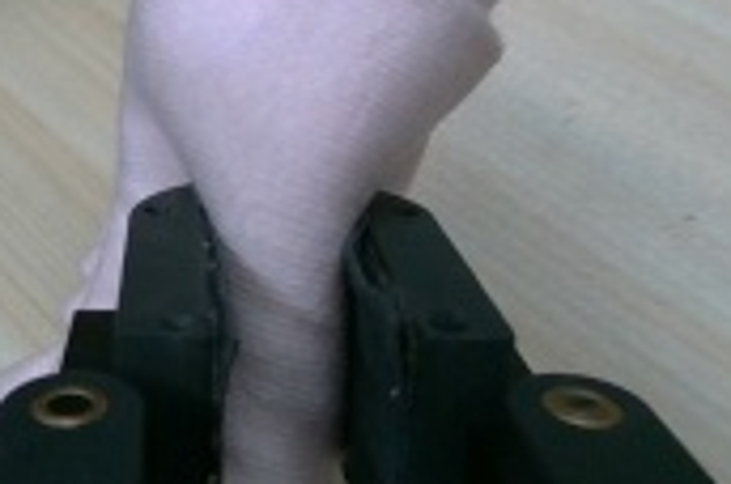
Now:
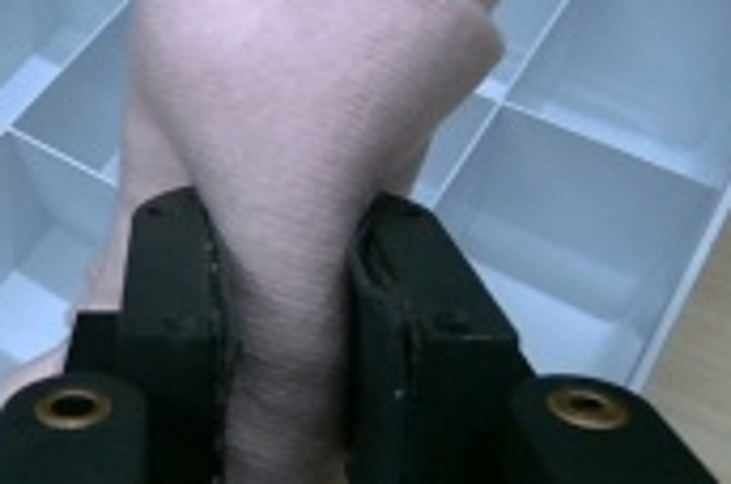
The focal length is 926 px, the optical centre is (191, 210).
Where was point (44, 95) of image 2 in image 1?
out of view
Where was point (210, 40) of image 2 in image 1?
moved
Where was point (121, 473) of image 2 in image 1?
on the gripper
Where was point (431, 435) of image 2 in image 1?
on the gripper
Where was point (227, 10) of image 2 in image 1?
moved
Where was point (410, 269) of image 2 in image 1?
on the gripper
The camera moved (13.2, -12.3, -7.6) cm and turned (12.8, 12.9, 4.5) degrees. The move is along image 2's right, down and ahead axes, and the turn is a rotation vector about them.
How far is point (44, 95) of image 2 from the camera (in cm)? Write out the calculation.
Match in image 1: out of view, so can't triangulate
Estimated depth ≈ 29.4 cm
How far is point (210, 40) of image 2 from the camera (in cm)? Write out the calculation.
Match in image 1: it moved, so can't triangulate
Estimated depth ≈ 9.4 cm
